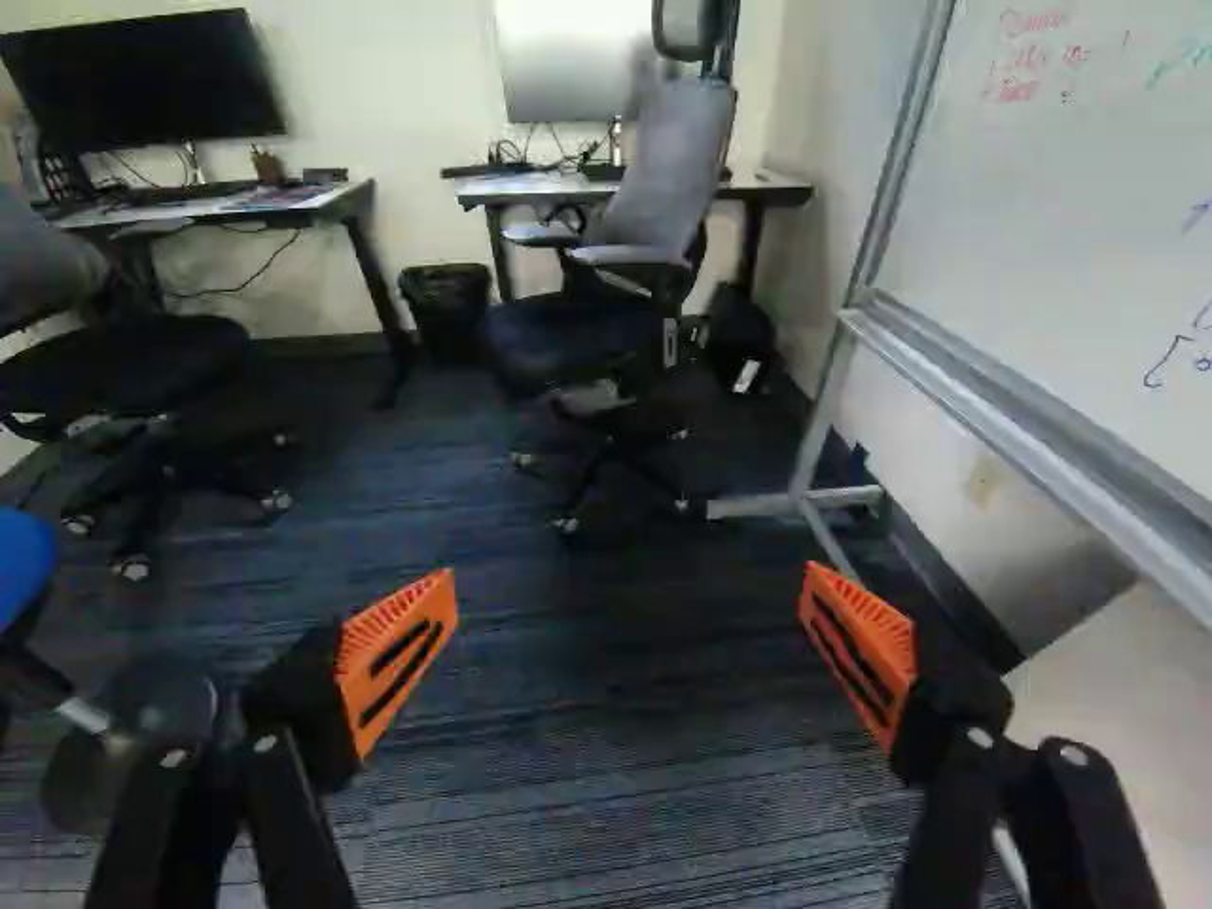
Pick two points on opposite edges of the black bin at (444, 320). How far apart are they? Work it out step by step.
Actual span ≈ 43.5 cm
Edge pixels: (444, 264), (444, 362)
Span in the image = 362 - 264 = 98 px
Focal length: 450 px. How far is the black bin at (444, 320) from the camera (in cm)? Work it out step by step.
Distance = focal length · actual span / span in the image = 450 · 43.5 / 98 = 199.7 cm
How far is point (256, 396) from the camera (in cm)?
193.5
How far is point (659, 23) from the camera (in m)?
0.94
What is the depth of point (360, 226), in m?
1.82
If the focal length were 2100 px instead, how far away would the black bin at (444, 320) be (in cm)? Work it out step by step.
Distance = focal length · actual span / span in the image = 2100 · 43.5 / 98 = 932.1 cm
